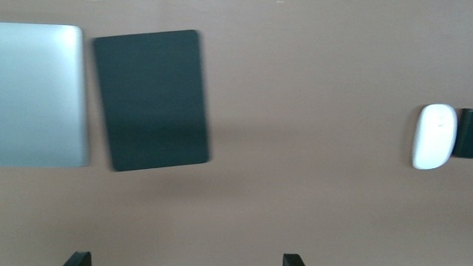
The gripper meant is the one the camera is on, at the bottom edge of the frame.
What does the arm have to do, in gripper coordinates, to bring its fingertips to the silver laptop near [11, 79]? Left 10.8in, up 4.7in and forward 12.3in
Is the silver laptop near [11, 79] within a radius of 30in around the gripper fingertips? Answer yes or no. Yes
